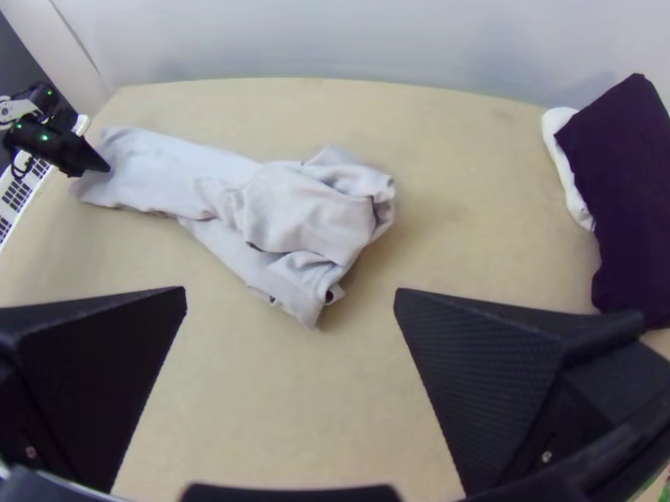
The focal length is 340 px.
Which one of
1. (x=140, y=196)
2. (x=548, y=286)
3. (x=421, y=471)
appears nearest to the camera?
(x=421, y=471)

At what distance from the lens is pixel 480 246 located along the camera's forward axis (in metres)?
0.32

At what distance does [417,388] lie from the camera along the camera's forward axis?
275 millimetres

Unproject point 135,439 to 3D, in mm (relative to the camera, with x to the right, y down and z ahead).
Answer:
(-211, 222, 283)

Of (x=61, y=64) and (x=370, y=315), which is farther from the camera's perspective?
(x=61, y=64)

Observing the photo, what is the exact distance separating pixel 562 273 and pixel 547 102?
39.1 cm

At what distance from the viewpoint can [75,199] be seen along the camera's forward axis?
0.50 meters

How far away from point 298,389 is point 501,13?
0.59 metres

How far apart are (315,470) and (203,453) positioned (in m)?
0.11

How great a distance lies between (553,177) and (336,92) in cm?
34.0

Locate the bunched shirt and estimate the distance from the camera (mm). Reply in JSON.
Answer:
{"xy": [302, 217], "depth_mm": 296}

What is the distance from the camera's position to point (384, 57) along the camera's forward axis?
1.811 ft

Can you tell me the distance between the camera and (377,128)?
42.5cm

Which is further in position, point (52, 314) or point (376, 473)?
point (376, 473)

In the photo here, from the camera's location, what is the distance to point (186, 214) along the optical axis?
0.36m

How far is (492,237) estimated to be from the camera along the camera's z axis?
32.5 cm

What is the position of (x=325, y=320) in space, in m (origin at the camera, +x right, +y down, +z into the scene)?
(-0.008, 0.068, 0.321)

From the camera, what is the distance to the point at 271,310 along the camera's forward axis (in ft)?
1.10
